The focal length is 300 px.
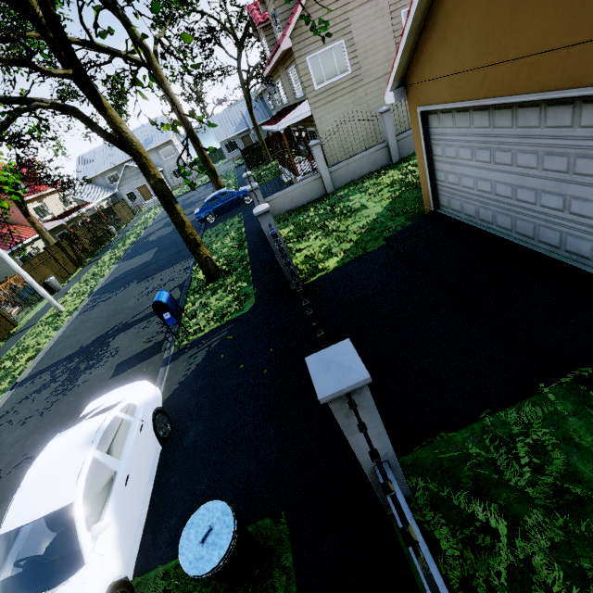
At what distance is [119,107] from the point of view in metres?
23.9

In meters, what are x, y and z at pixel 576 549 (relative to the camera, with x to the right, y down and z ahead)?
(2.53, 2.29, 2.68)

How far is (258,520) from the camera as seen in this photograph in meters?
4.09

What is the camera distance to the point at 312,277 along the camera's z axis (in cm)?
868

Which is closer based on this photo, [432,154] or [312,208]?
[432,154]

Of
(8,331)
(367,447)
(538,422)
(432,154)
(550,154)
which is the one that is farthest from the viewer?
(8,331)

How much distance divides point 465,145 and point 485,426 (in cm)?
535

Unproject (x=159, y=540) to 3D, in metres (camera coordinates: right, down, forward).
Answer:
(-2.06, 3.68, 4.46)

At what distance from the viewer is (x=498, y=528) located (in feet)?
9.77

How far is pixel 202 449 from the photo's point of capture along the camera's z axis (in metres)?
5.43

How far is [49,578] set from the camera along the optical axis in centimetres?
366

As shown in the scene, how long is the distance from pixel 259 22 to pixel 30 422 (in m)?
22.3

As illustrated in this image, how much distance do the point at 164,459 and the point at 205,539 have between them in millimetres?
2965

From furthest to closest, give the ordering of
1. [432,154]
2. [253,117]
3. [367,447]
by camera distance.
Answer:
1. [253,117]
2. [432,154]
3. [367,447]

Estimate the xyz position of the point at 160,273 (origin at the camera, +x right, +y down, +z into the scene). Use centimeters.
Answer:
(-697, -117, 1522)

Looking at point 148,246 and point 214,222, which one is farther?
point 148,246

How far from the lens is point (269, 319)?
25.9 feet

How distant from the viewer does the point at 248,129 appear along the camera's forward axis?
45.1m

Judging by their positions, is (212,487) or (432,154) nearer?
(212,487)

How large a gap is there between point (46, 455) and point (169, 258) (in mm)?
13473

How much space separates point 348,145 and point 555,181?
13.9m

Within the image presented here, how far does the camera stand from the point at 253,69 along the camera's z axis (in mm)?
27516

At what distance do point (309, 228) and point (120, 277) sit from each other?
12.7 metres
